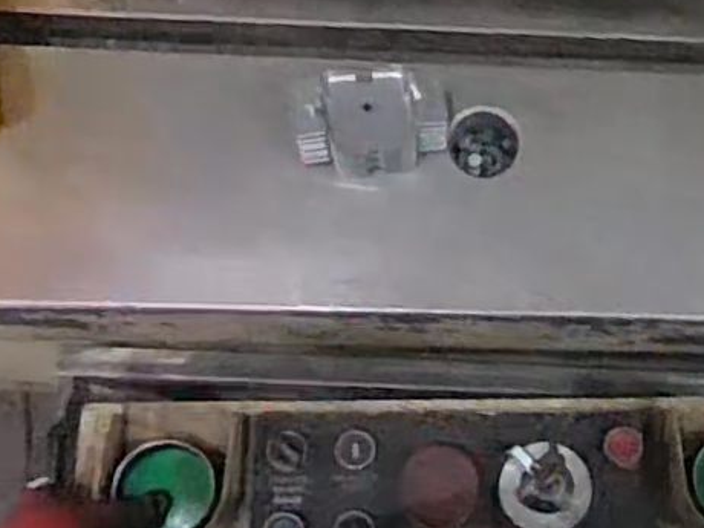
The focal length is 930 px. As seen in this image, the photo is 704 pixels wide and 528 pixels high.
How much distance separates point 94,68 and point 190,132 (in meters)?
0.071

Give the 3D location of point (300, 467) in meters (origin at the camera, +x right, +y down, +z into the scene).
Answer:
(-0.036, 0.152, 0.695)

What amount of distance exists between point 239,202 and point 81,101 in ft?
0.380

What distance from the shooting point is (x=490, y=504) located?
0.676m

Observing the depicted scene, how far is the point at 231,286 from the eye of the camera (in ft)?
2.014

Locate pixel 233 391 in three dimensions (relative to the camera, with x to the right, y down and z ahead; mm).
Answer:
(-109, 124, 916)

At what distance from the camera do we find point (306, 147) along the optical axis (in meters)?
0.583

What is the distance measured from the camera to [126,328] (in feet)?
2.226

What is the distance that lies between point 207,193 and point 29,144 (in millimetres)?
117

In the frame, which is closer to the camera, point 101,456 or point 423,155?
point 423,155

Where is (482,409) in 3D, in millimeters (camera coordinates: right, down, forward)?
(101, 112, 699)

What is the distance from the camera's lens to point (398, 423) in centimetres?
69.8

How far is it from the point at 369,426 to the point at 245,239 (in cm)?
17.6

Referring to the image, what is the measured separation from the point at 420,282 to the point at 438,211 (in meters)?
0.047

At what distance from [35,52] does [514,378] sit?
465 mm

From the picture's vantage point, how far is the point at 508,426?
2.270 ft

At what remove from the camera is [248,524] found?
691 millimetres

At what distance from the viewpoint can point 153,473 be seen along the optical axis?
696 millimetres

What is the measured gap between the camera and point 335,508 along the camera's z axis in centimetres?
68.0
